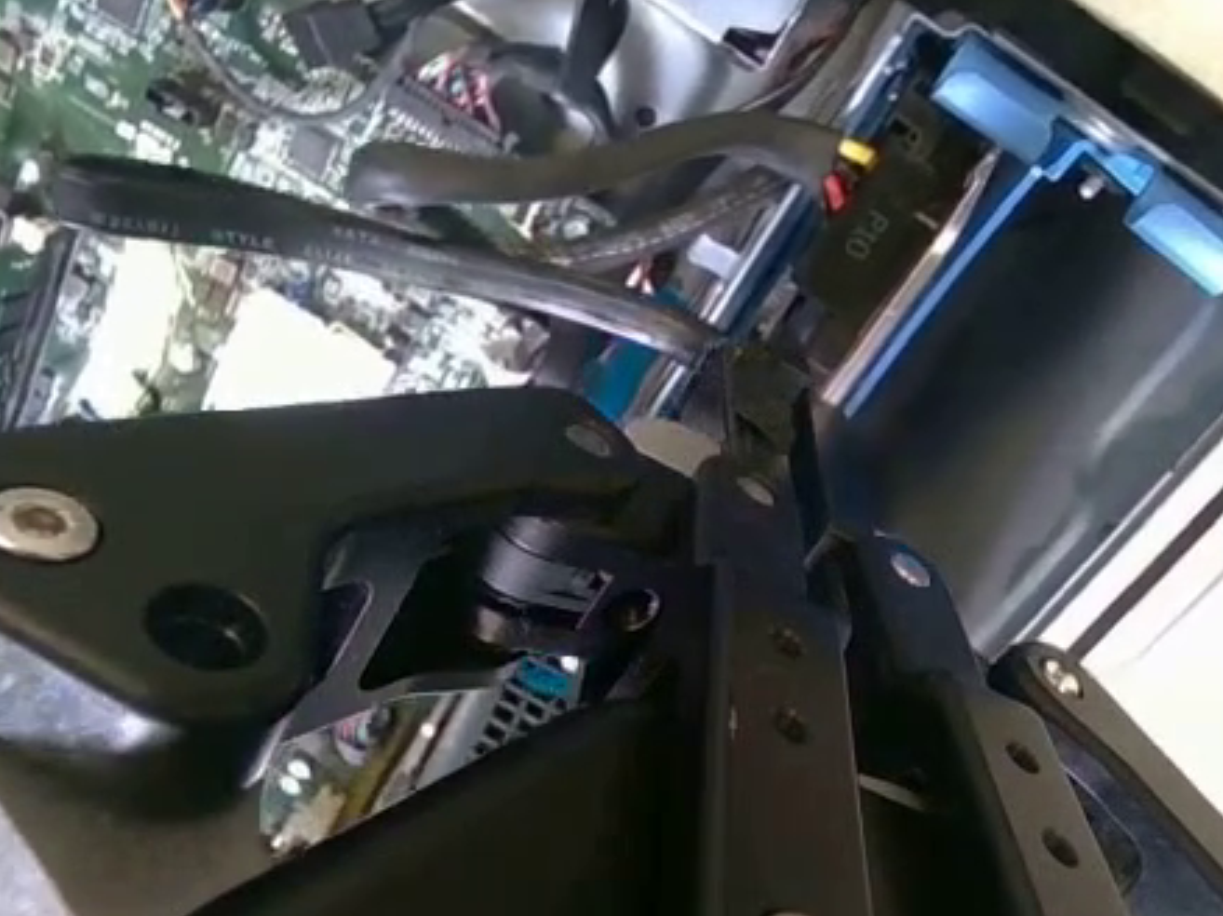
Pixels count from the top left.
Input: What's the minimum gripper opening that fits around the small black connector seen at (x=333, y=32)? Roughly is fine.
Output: 20 mm
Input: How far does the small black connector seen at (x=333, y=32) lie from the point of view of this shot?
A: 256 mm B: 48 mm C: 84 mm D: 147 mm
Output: A
